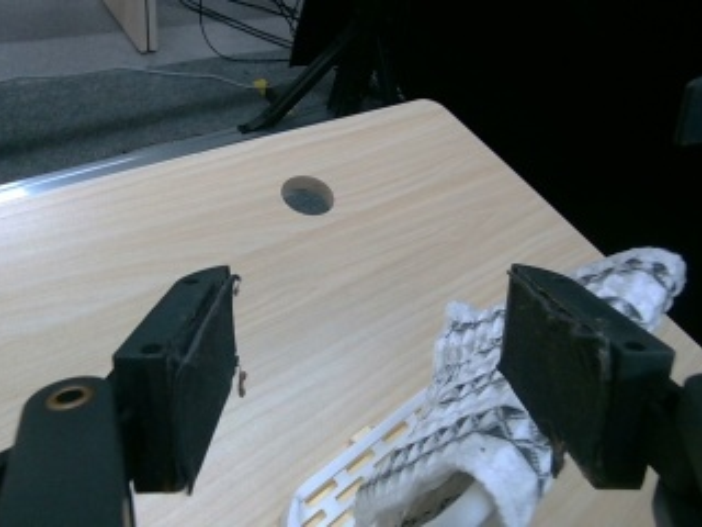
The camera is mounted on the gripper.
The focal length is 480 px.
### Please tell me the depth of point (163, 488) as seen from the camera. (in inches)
2.9 in

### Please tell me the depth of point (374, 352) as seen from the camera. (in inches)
14.2 in

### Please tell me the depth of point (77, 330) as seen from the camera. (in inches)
12.0 in

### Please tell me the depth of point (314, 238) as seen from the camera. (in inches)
16.1 in

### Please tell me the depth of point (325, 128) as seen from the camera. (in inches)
20.0 in

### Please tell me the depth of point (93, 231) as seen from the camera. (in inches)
13.8 in

